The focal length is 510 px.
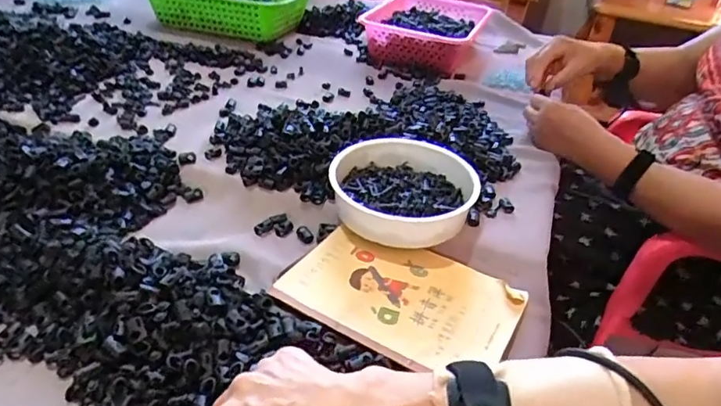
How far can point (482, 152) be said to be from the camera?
2.197ft

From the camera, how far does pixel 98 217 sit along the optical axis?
1.781 ft

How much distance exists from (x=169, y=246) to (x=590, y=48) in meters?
0.65

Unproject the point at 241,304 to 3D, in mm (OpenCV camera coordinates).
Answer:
(-102, 88, 448)

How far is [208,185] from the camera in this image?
61.1 centimetres

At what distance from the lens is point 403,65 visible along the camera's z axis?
0.98 m

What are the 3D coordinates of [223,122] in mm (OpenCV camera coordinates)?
(-185, -109, 697)

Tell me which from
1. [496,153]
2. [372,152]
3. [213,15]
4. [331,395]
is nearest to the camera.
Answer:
[331,395]

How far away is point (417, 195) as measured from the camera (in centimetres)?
56.6

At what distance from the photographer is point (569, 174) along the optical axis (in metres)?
0.85

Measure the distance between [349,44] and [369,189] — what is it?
565 millimetres

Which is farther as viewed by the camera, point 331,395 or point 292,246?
point 292,246

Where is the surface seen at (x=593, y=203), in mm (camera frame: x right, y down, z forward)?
(374, 0, 800)

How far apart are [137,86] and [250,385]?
616 mm

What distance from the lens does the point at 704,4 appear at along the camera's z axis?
89.55 inches

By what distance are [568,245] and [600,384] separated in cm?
50.7

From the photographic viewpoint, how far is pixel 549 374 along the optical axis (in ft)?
0.99

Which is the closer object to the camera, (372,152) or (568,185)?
(372,152)

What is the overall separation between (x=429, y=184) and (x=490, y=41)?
0.72 meters

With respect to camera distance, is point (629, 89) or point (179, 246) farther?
point (629, 89)

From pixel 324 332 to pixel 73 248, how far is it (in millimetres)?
239

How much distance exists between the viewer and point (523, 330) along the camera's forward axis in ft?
1.59

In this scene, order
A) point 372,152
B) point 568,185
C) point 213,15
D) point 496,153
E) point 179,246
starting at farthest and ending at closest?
point 213,15
point 568,185
point 496,153
point 372,152
point 179,246
